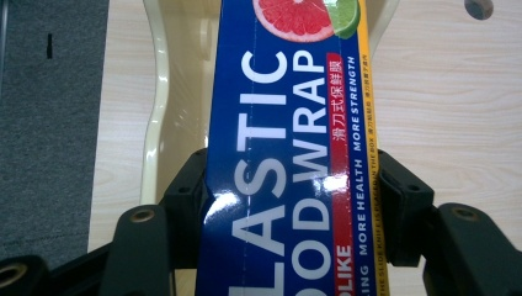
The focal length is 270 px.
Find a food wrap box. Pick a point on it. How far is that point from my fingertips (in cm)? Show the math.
Where the fingertips would meet: pixel (283, 165), depth ≈ 11.4 cm
Food wrap box: pixel (292, 238), depth ≈ 7.8 cm
Ahead = object depth - fingertip depth = 7.8 - 11.4 = -3.6 cm
Right of the fingertips ≈ 0.0 cm
Down from the fingertips ≈ 1.9 cm
Distance = √(ahead² + right² + down²) = √((-3.6)² + 0.0² + 1.9²) = 4.1 cm
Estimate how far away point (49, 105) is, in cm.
105.7
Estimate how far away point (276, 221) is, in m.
0.079
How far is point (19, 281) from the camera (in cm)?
5.2
